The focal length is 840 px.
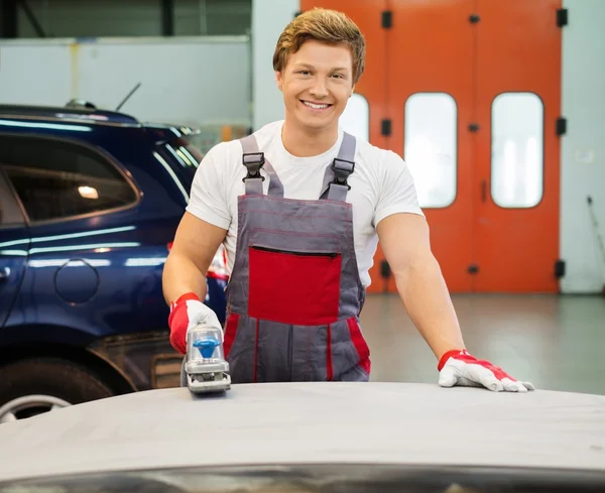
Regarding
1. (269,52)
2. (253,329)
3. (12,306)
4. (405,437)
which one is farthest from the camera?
(269,52)

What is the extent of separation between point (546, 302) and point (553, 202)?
4.00 ft

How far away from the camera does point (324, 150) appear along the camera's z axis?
2039mm

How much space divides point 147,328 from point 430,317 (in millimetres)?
1385

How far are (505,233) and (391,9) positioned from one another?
8.67ft

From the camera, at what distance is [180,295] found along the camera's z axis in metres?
1.86

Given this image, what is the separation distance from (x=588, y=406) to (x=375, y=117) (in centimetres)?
770

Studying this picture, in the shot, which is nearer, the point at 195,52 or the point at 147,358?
the point at 147,358

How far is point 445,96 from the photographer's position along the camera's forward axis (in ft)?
29.0

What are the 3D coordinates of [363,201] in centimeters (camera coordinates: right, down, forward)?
(14, -11, 199)

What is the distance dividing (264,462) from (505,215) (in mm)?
8249

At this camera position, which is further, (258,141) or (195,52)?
(195,52)

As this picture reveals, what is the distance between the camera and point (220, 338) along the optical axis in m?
1.53

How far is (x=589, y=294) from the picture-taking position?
8883 millimetres

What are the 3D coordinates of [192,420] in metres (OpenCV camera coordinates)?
(-0.16, 0.25, 1.19)

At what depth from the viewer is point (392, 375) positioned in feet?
17.0

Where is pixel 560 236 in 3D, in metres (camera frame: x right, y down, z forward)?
(2.73, -0.11, 8.89)

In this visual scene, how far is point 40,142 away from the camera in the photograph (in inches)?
119

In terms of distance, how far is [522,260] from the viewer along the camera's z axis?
29.1 feet

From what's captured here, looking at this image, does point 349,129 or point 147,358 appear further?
point 349,129

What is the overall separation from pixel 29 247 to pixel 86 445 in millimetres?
1979

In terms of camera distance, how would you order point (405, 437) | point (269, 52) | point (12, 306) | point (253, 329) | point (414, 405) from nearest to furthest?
point (405, 437) < point (414, 405) < point (253, 329) < point (12, 306) < point (269, 52)

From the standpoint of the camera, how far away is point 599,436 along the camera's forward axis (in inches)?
43.4
